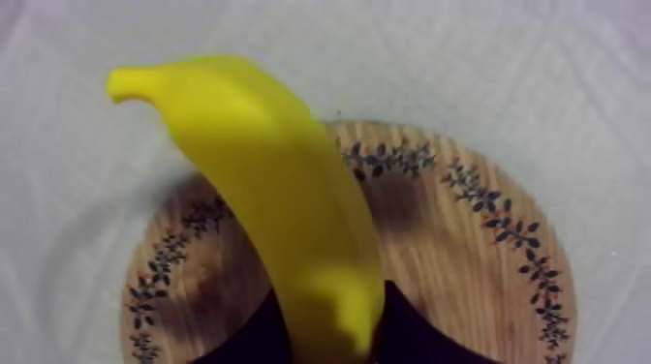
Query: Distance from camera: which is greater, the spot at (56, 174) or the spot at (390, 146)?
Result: spot at (56, 174)
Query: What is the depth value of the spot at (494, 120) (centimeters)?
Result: 22.0
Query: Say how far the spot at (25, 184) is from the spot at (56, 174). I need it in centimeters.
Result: 4.6
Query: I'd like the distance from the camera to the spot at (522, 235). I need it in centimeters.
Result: 20.8
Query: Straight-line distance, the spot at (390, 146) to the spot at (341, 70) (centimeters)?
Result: 5.8
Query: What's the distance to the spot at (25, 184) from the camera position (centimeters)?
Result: 25.0
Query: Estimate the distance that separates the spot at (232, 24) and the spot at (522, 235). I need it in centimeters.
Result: 23.2
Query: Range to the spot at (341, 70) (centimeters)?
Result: 22.6
